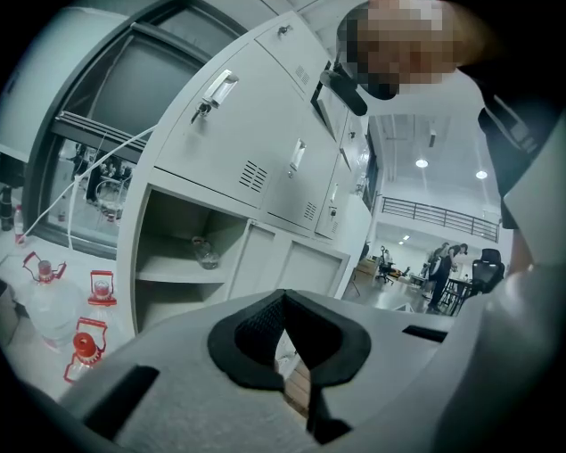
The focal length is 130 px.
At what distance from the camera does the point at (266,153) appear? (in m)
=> Maybe 0.333 metres.
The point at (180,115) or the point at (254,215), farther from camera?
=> The point at (254,215), I'd say.
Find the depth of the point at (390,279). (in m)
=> The depth is 3.867 metres.
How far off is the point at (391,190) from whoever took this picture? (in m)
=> The point at (391,190) sits about 5.332 metres away.
